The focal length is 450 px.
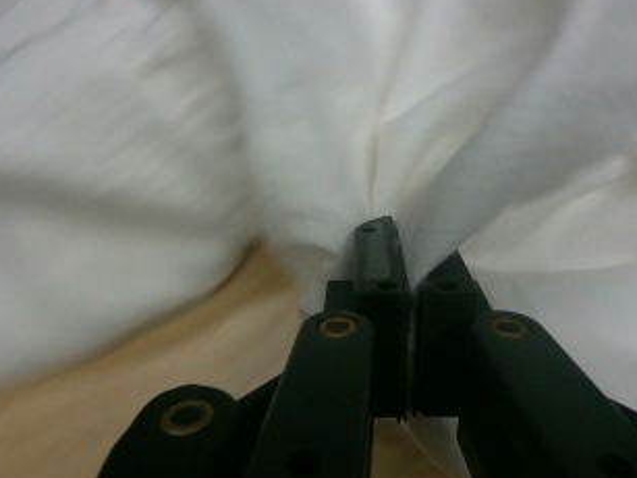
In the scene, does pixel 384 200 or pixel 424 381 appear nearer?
pixel 424 381

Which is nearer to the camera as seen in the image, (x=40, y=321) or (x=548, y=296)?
(x=548, y=296)

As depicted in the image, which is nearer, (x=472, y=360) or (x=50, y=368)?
(x=472, y=360)

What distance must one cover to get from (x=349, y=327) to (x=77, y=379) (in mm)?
123

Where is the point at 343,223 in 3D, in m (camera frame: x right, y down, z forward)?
(0.008, -0.005, 0.145)

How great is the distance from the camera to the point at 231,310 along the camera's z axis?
15.7 cm

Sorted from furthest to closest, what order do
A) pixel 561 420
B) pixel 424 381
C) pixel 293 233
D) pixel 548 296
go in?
1. pixel 293 233
2. pixel 548 296
3. pixel 424 381
4. pixel 561 420

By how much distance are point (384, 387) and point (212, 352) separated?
0.086 metres

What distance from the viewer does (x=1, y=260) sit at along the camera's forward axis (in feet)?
0.553

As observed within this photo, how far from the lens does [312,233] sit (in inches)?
5.78

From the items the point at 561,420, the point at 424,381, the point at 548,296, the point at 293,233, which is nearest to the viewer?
the point at 561,420

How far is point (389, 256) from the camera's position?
3.72 inches

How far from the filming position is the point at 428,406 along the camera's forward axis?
82mm

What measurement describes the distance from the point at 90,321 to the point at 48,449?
4.1cm

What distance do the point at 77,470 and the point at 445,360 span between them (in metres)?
0.125

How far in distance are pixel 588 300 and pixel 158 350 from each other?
0.447ft

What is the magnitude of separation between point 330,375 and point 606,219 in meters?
0.125

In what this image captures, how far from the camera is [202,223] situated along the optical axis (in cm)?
17.1

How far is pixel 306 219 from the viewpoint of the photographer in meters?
0.151

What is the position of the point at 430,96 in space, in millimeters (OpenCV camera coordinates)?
(43, -54, 169)

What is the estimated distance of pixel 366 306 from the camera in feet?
0.267

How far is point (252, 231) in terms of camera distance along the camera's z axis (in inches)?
6.65

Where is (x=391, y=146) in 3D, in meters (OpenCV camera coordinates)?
(0.027, -0.034, 0.163)
